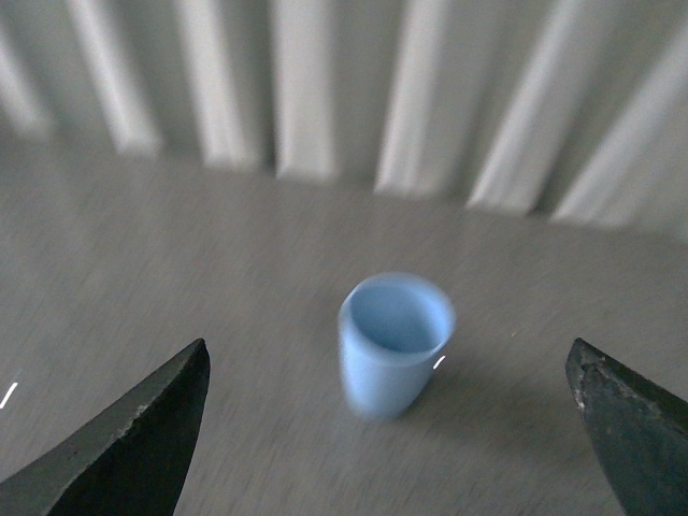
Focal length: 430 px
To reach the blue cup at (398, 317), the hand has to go right.
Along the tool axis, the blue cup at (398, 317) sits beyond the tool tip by 212 mm.
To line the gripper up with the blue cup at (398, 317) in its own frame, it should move 38 mm right and 149 mm down.
